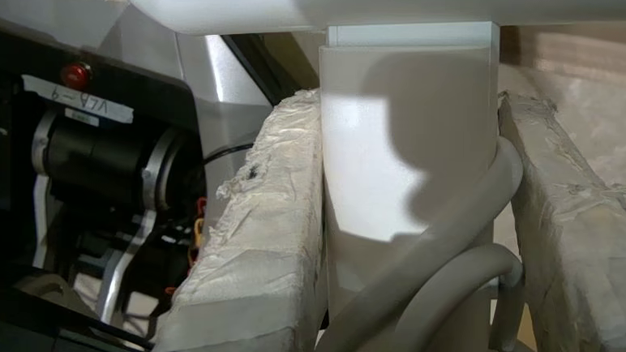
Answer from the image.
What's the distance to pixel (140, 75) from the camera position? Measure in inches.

22.2in

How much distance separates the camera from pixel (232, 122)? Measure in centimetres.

56.0cm

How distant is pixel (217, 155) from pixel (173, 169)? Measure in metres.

0.117m

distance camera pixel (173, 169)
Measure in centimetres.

66.5cm

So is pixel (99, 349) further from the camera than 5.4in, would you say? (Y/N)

Y

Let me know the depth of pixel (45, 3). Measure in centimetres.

55.3cm

